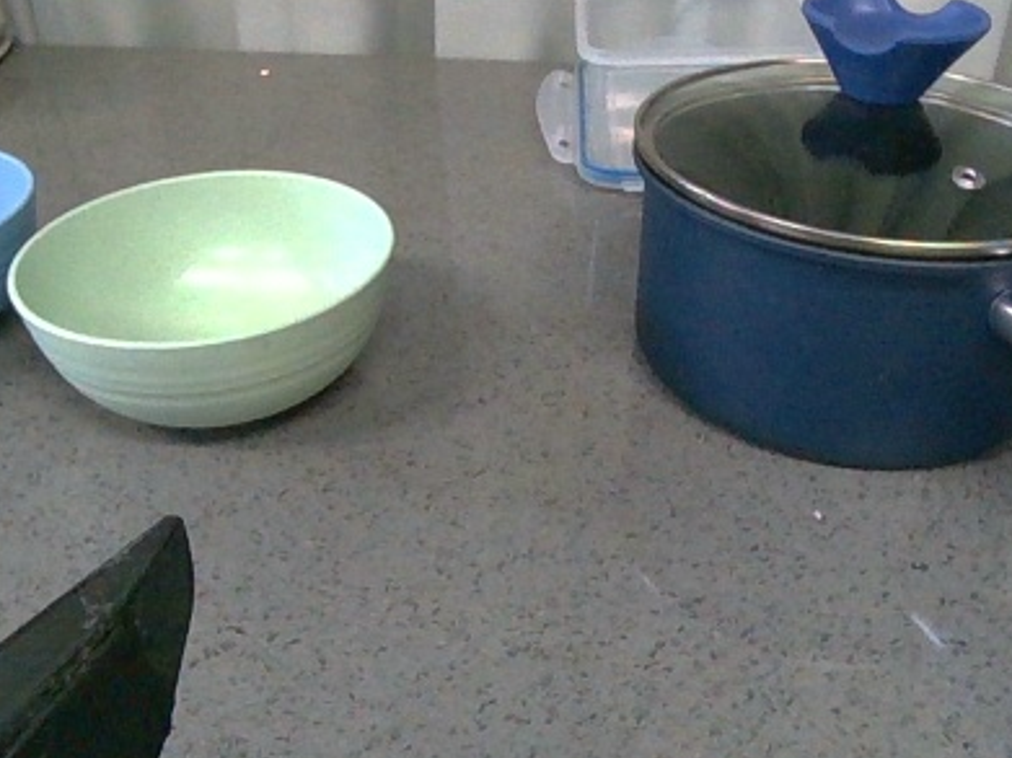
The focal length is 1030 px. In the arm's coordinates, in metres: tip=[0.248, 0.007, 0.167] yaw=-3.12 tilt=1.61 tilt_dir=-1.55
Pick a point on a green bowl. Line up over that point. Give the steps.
Green bowl: pixel (203, 301)
Spot straight below the gripper: below the picture
Offset right in the picture ~ -0.138 m
Offset up in the picture ~ 0.295 m
Picture right, in the arm's axes = (cos(yaw), sin(yaw)) = (cos(-3.12), sin(-3.12)) = (-1.000, -0.022)
Picture up, in the arm's axes = (-sin(yaw), cos(yaw)) = (0.022, -1.000)
Move = offset right * picture right + offset up * picture up = -0.138 * (-1.000, -0.022) + 0.295 * (0.022, -1.000) = (0.144, -0.292) m
Goal = tip + move = (0.248, 0.007) + (0.144, -0.292) = (0.392, -0.285) m
Length of the move = sqrt(0.144**2 + (-0.292)**2) = 0.326 m
Lined up before the move (within 0.02 m)? 0.326 >= 0.02, so no
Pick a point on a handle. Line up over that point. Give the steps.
Handle: pixel (886, 50)
Spot straight below the gripper: below the picture
Offset right in the picture ~ 0.109 m
Offset up in the picture ~ 0.249 m
Picture right, in the arm's axes = (cos(yaw), sin(yaw)) = (cos(-3.12), sin(-3.12)) = (-1.000, -0.022)
Picture up, in the arm's axes = (-sin(yaw), cos(yaw)) = (0.022, -1.000)
Move = offset right * picture right + offset up * picture up = 0.109 * (-1.000, -0.022) + 0.249 * (0.022, -1.000) = (-0.104, -0.251) m
Goal = tip + move = (0.248, 0.007) + (-0.104, -0.251) = (0.144, -0.244) m
Length of the move = sqrt((-0.104)**2 + (-0.251)**2) = 0.272 m
Lined up before the move (within 0.02 m)? 0.272 >= 0.02, so no
